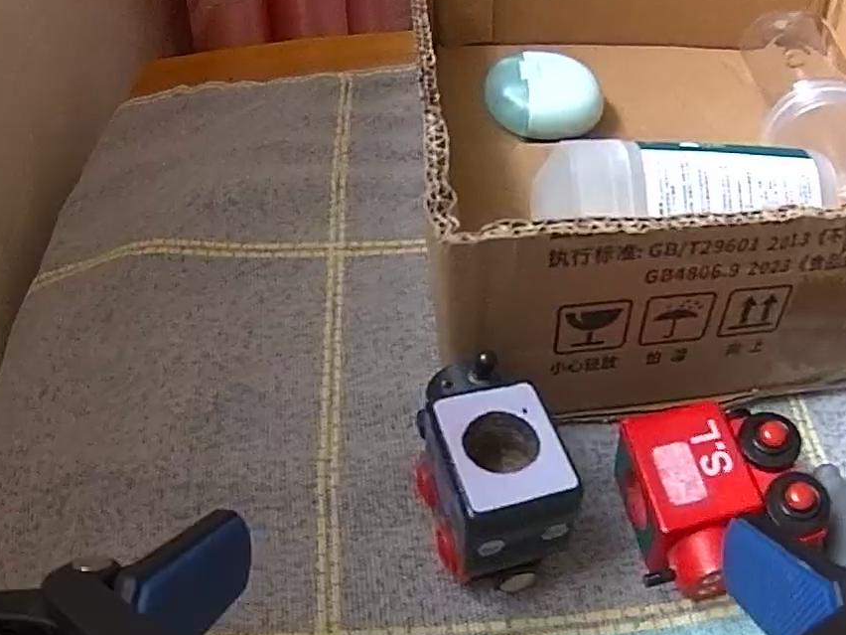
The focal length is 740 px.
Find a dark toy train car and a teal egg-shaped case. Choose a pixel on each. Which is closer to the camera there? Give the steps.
Dark toy train car: at (500, 470), depth ≈ 16.9 cm
Teal egg-shaped case: at (543, 95), depth ≈ 29.7 cm
Depths: 16.9 < 29.7
Closer to the camera: dark toy train car
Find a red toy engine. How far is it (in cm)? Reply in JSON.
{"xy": [705, 486], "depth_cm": 18.4}
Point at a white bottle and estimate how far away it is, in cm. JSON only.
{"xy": [680, 179], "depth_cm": 19.2}
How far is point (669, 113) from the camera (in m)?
0.335
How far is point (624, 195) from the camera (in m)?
0.189
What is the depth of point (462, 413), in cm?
17.3
